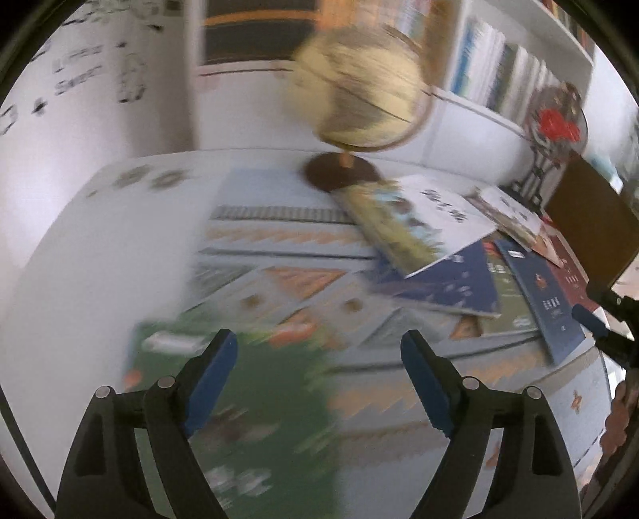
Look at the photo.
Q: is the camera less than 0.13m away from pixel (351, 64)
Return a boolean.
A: false
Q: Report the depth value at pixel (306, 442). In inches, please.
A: 5.5in
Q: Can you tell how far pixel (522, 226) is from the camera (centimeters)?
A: 37.5cm
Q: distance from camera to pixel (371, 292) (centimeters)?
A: 25.6cm
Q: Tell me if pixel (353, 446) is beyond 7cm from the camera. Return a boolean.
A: true
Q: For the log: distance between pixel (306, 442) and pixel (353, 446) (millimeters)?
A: 44mm
